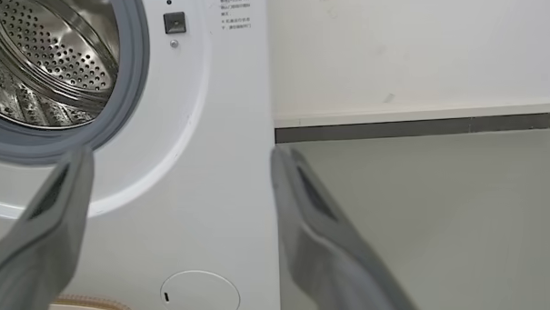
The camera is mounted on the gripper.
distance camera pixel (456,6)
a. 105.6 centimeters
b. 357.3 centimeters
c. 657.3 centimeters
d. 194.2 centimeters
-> a
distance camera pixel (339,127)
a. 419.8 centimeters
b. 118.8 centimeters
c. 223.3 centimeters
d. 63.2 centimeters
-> b
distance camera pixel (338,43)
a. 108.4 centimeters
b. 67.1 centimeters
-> a
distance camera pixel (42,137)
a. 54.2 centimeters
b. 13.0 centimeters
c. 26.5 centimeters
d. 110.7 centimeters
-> a
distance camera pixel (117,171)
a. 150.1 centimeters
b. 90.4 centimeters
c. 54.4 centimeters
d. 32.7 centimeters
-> c
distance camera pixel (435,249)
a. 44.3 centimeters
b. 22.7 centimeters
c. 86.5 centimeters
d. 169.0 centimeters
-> c
